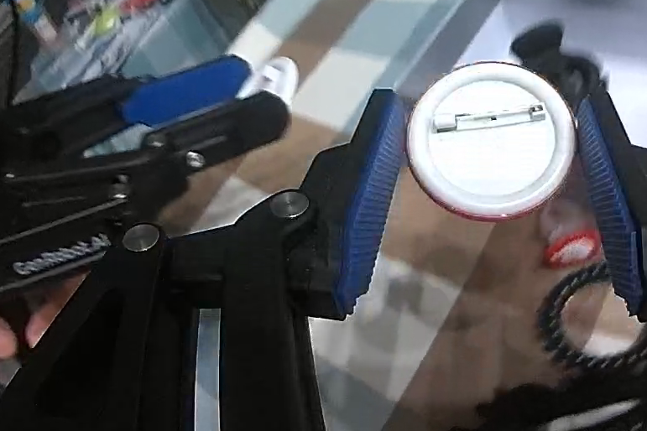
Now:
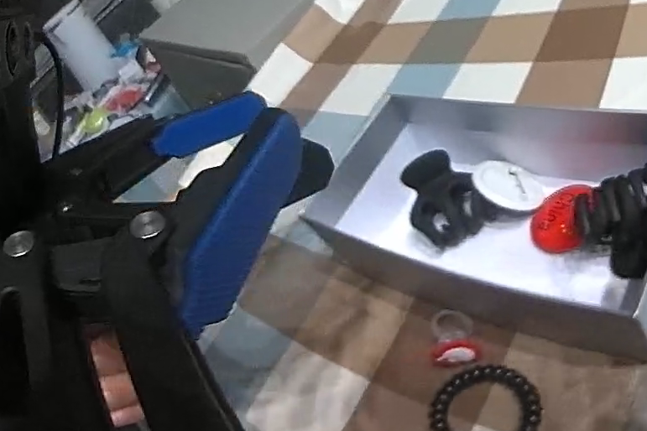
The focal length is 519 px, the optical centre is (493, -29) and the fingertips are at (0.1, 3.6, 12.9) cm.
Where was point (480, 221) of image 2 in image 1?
[590, 102]
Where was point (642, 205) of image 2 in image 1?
out of view
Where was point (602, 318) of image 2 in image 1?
out of view
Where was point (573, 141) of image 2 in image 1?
out of view
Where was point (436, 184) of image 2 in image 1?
[544, 59]
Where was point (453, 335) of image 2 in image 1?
[567, 229]
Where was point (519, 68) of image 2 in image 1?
out of view
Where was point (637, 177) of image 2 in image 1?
out of view
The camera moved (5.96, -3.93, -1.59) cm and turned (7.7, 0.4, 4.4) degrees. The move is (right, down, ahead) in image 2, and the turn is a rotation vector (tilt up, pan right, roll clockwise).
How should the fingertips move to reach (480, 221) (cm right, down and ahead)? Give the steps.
Same point in image 1: (590, 102)
Lens distortion: significant, but it mostly cancels in the depth
With the camera's turn undone = (590, 102) rotated by (-7.7, -0.4, -4.4) degrees = (603, 171)
Shift in x = 603 − 480 = 123 px
Pixels from centre = 603 − 493 = 110 px
Depth = (focal length × move right − pixels from centre × move ahead) ÷ shift = (519 × 5.96 − 110 × (-1.59)) ÷ 123 = (3093.24 − (-174.9)) ÷ 123 = 3268.14 ÷ 123 = 26.6 cm
Right of the camera ≈ -0.7 cm
Down from the camera ≈ 14.0 cm
From the fingertips = (right, down, depth) − fingertips = (-0.7, 14.0, 26.6) − (0.1, 3.6, 12.9) = (-0.8, 10.4, 13.7) cm
Between the fingers? no
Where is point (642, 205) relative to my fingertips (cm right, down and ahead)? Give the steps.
Same point in image 1: out of view, so can't triangulate
Depth by eye ≈ 20.0 cm
Right of the camera ≈ 6.4 cm
Down from the camera ≈ 10.1 cm
From the fingertips = (right, down, depth) − fingertips = (6.4, 10.1, 20.0) − (0.1, 3.6, 12.9) = (6.3, 6.5, 7.1) cm
Between the fingers? no
